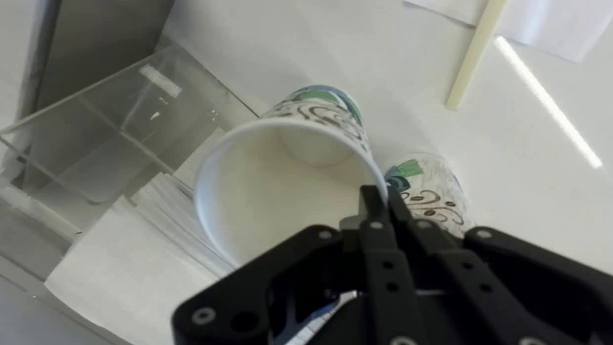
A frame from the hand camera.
farther from lens, the similar scroll-printed white cup seen at (431, 194) or the point at (392, 266) ... the similar scroll-printed white cup seen at (431, 194)
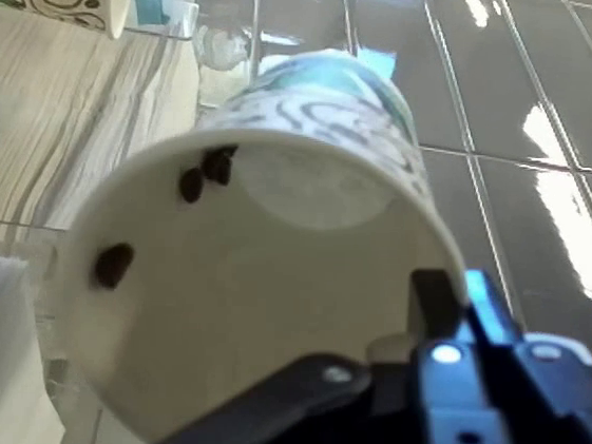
farther from lens, the point at (159, 107) or the point at (261, 269) ... the point at (159, 107)
